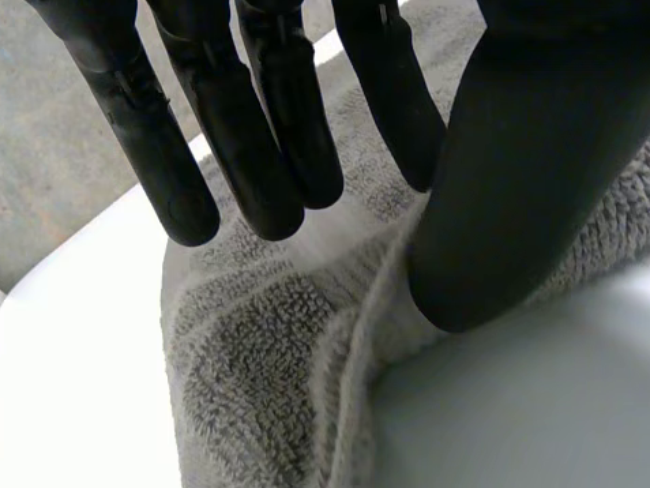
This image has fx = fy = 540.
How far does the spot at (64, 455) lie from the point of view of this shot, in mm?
261
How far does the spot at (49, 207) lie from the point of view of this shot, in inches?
24.3
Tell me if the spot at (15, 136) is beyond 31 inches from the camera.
no
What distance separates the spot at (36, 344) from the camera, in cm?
40.8
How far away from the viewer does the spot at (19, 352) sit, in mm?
414
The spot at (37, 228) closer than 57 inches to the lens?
yes
